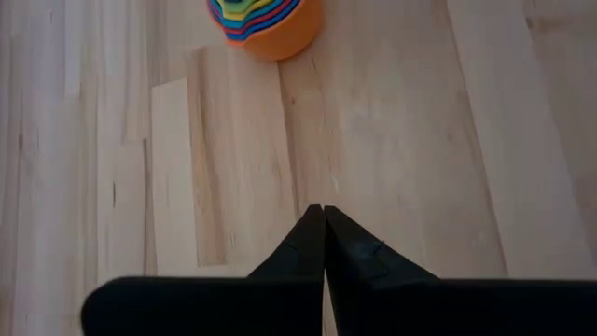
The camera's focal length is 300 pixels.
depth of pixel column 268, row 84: 262 mm
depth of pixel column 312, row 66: 252 mm
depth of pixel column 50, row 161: 324 mm
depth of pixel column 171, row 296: 35 mm
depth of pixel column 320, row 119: 244 mm
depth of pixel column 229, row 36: 219 mm
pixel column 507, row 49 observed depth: 211 mm
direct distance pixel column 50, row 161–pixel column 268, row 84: 259 mm
